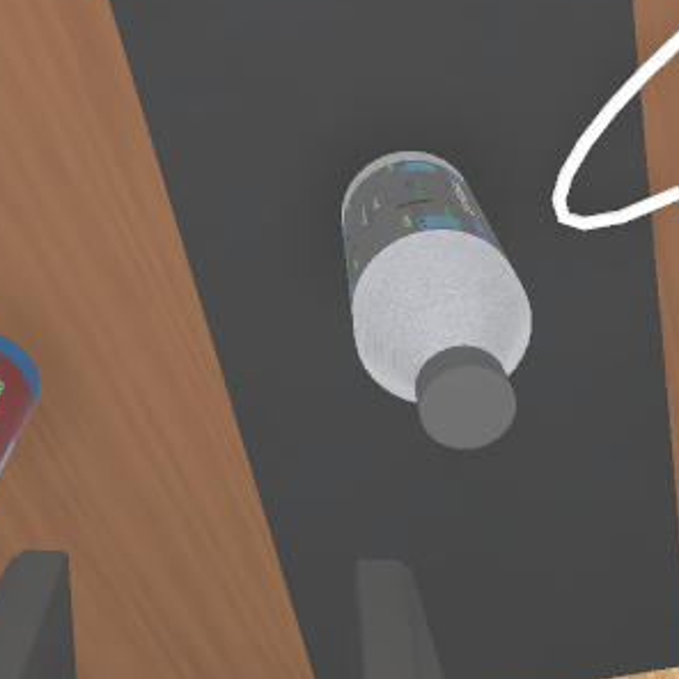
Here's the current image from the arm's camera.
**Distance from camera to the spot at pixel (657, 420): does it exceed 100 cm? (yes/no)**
no

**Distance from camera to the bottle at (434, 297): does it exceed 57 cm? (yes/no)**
no

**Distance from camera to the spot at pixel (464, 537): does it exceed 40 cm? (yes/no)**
yes

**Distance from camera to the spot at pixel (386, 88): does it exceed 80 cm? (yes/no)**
no

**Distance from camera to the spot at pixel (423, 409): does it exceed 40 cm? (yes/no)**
no

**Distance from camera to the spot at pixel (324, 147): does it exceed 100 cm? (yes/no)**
no

